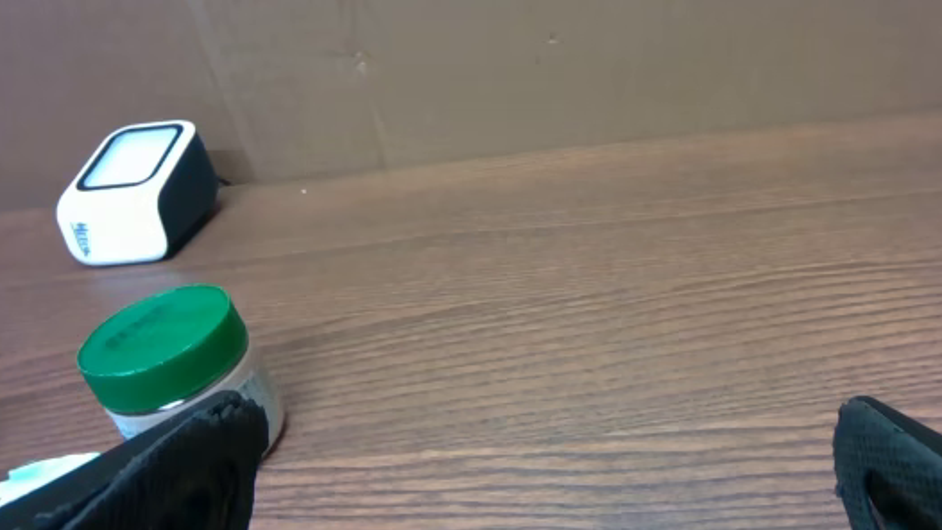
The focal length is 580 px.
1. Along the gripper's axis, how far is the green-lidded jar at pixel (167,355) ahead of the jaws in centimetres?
13.5 cm.
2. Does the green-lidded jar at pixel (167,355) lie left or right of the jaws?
Left.
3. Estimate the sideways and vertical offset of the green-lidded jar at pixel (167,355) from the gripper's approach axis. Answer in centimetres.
Left by 17.6 cm, then down by 9.4 cm.
